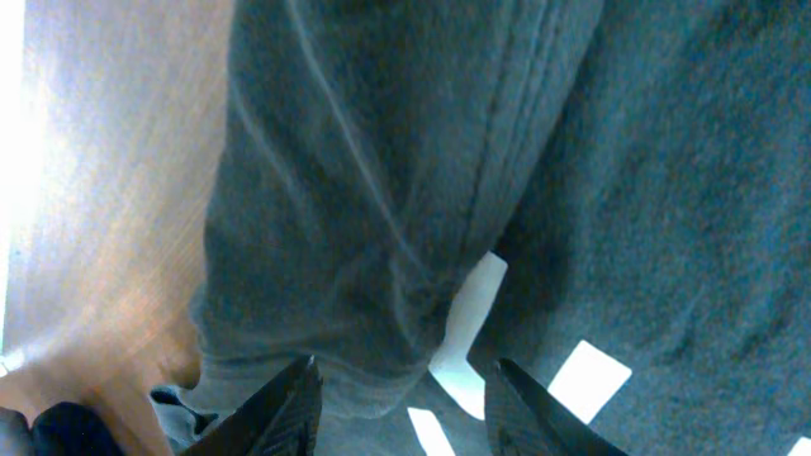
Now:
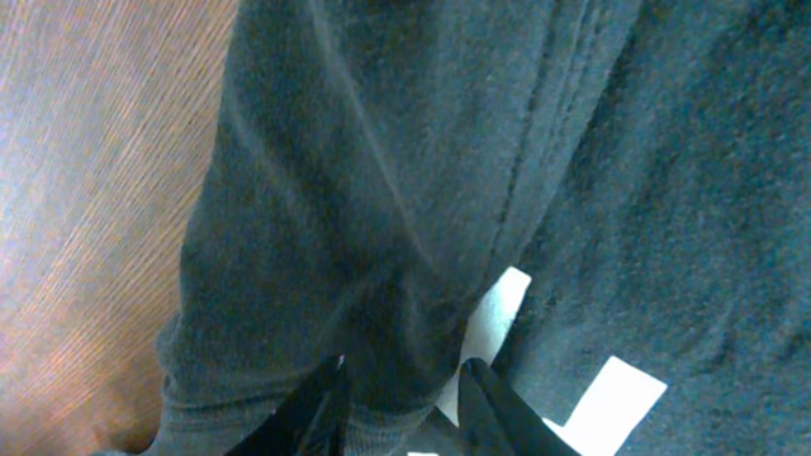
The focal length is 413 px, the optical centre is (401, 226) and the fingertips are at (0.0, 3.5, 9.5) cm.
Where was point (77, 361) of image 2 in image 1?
[139, 309]
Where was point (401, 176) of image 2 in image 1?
[374, 174]
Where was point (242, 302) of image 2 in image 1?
[255, 274]
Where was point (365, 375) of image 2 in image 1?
[362, 341]
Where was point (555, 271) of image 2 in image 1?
[528, 260]
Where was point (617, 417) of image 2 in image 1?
[589, 395]
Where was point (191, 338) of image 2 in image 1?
[214, 304]
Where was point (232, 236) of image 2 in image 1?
[244, 214]
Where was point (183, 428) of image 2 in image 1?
[216, 375]
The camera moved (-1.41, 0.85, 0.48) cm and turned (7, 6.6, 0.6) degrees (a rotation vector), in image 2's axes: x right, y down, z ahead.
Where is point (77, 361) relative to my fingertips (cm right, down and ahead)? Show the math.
Same point in image 1: (139, 309)
Lens distortion: small
Corrected for the turn = (139, 309) rotated by (-7, -6.6, -0.6) degrees = (57, 377)
Parallax in x = 57 − 77 = -20 px
Pixels from centre = 57 − 401 = -344 px
Depth = (focal length × move right − pixels from centre × move ahead) ÷ parallax = (413 × (-1.41) − (-344) × 0.48) ÷ (-20) = (-582.33 − (-165.12)) ÷ (-20) = -417.21 ÷ (-20) = 20.9 cm
Right of the camera ≈ -16.6 cm
Down from the camera ≈ 6.9 cm
Offset = (right, down, depth) − fingertips = (-16.6, 6.9, 20.9) − (0.0, 3.5, 9.5) = (-16.6, 3.4, 11.4) cm
Between the fingers? no
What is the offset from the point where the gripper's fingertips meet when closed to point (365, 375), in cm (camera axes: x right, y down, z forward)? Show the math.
Same point in image 1: (362, 341)
Lens distortion: small
Corrected for the turn = (362, 341) rotated by (-7, -6.6, -0.6) degrees = (312, 401)
Parallax in x = 312 − 365 = -53 px
Pixels from centre = 312 − 401 = -89 px
Depth = (focal length × move right − pixels from centre × move ahead) ÷ parallax = (413 × (-1.41) − (-89) × 0.48) ÷ (-53) = (-582.33 − (-42.72)) ÷ (-53) = -539.61 ÷ (-53) = 10.2 cm
Right of the camera = (x − centre x) × depth ÷ focal length = (365 − 401) × 10.2 ÷ 413 = -0.9 cm
Down from the camera = (y − centre y) × depth ÷ focal length = (375 − 226) × 10.2 ÷ 413 = 3.7 cm
Offset = (right, down, depth) − fingertips = (-0.9, 3.7, 10.2) − (0.0, 3.5, 9.5) = (-0.9, 0.2, 0.7) cm
Between the fingers? maybe
